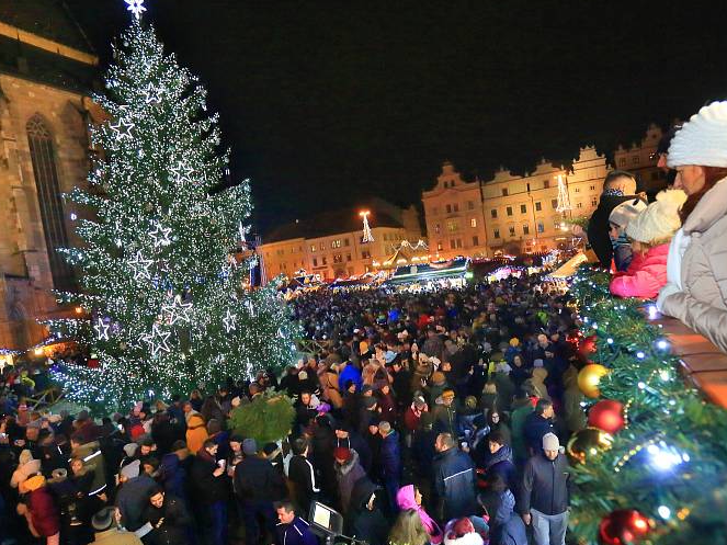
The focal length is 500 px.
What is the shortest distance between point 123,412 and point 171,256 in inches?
154

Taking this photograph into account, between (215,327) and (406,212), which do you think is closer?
(215,327)

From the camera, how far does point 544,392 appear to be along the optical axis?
7449 mm

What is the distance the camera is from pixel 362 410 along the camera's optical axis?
775 centimetres

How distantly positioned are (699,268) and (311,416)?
7.16 meters

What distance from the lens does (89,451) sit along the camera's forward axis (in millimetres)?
7655

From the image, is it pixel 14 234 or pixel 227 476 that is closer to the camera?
pixel 227 476

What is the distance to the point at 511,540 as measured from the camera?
4725 mm

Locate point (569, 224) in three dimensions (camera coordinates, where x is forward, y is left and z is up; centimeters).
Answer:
(564, -236, 55)

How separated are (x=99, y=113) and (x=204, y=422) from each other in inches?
1330

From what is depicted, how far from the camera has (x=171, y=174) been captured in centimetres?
1210

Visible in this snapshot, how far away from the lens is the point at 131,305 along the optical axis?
1196 centimetres

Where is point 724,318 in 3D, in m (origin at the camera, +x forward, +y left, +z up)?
(1.67, -1.24, -0.16)

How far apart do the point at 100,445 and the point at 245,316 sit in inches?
210

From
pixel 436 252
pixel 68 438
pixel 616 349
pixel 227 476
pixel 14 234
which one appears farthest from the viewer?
pixel 436 252

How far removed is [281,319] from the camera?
45.7ft

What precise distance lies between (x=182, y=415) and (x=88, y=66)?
40.0 m

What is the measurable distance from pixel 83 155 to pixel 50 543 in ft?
109

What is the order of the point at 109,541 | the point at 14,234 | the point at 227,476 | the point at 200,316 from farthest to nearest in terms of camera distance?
the point at 14,234
the point at 200,316
the point at 227,476
the point at 109,541

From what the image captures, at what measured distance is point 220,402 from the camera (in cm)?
1102

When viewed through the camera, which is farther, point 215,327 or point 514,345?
point 215,327

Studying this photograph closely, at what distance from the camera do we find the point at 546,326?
12968 millimetres

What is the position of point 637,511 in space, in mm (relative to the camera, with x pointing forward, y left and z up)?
(1224, -680, -592)
